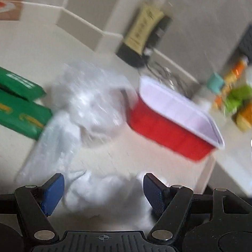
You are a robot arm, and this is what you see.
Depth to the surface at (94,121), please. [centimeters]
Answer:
I'd say 20.7cm.
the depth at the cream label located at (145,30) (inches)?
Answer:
19.1in or so.
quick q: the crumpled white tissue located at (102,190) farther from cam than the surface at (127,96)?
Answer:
No
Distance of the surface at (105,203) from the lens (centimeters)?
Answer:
Depth: 17.7cm.
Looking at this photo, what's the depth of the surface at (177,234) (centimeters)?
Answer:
Estimated at 6.2cm.
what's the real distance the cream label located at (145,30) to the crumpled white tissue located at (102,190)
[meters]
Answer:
I'd say 0.441m.
